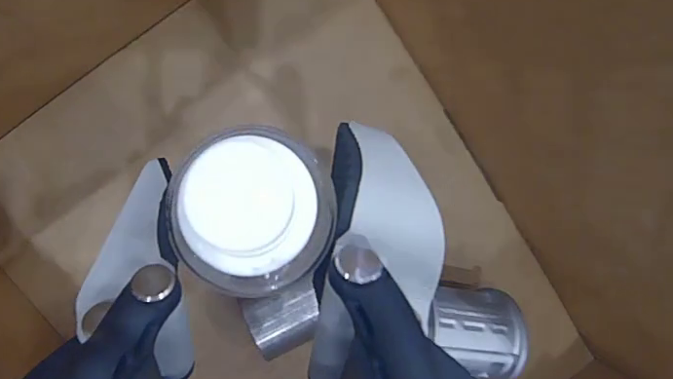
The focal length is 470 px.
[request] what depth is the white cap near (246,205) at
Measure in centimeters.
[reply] 10.0 cm, roughly.
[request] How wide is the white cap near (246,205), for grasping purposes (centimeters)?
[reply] Around 3.0 cm, I'd say.
